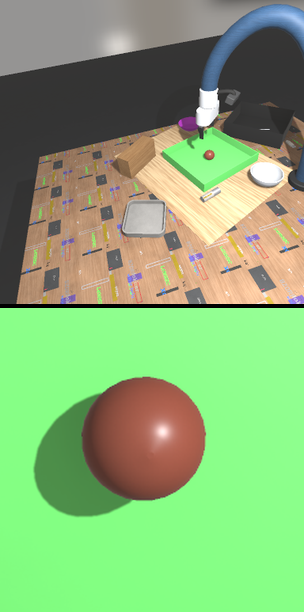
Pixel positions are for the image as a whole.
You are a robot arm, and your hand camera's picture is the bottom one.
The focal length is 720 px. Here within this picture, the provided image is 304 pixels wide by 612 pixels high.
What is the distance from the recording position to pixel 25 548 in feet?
0.837

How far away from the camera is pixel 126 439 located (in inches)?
8.27

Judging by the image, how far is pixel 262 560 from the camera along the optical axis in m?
0.267

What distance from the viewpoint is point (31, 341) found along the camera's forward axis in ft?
0.773

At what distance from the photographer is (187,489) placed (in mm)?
256

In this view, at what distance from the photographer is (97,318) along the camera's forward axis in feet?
0.776

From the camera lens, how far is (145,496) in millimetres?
222

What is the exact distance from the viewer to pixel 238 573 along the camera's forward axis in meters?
0.268

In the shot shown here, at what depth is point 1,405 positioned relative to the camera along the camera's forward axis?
24.0 cm
